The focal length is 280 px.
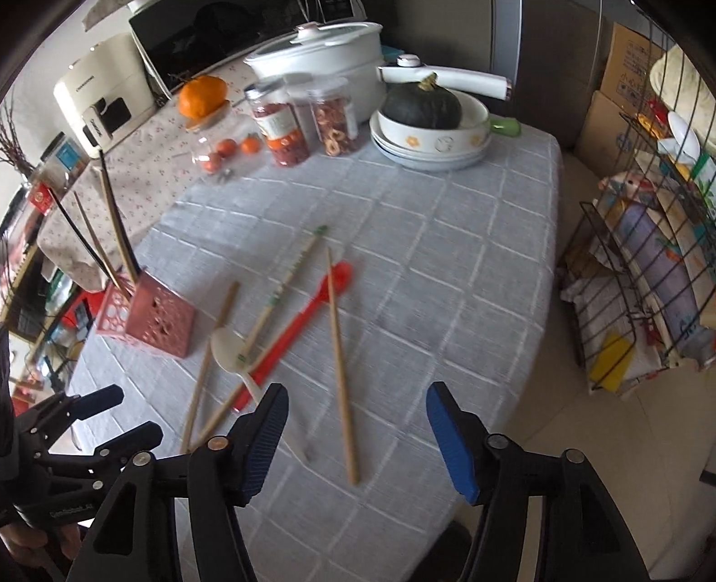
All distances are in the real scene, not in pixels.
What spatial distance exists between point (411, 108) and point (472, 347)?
0.922 feet

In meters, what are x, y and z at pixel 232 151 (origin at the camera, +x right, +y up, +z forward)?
(-0.238, 0.272, 0.451)

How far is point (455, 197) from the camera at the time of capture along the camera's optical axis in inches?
12.71

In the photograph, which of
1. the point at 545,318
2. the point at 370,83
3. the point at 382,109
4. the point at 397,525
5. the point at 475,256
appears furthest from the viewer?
the point at 370,83

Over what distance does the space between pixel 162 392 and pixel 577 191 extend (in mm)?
1078

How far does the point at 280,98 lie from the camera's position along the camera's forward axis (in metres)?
0.308

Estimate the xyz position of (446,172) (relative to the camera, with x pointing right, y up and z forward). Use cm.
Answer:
(11.9, 16.4, 34.5)

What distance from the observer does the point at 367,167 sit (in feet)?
1.224

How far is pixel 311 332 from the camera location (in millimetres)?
272

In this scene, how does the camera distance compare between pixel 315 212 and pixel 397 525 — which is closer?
pixel 397 525

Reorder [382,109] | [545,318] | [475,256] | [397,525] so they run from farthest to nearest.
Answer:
[382,109] > [475,256] > [545,318] > [397,525]

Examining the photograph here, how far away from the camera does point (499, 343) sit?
0.235m

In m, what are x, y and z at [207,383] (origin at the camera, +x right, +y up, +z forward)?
(-0.167, -0.099, 0.263)

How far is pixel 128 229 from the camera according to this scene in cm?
55.0

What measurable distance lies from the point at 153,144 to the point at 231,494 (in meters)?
0.740

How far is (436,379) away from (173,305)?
0.956ft

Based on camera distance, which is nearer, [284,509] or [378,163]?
[284,509]

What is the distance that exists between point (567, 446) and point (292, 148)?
28.23 inches

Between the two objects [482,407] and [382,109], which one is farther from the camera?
[382,109]

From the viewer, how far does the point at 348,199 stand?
347mm

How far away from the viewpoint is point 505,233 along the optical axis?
287 mm

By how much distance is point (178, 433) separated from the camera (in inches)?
9.47

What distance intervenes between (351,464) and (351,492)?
2.7cm
